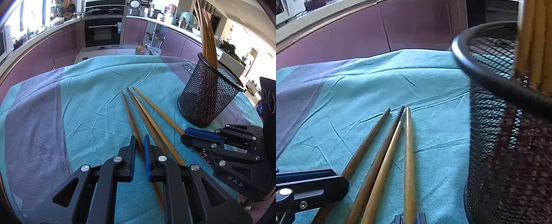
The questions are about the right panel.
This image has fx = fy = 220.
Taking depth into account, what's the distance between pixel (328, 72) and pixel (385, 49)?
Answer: about 854 millimetres
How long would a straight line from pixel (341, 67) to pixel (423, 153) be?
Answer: about 225 millimetres
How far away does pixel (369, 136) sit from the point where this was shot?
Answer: about 185 millimetres
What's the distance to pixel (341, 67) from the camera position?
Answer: about 324 millimetres
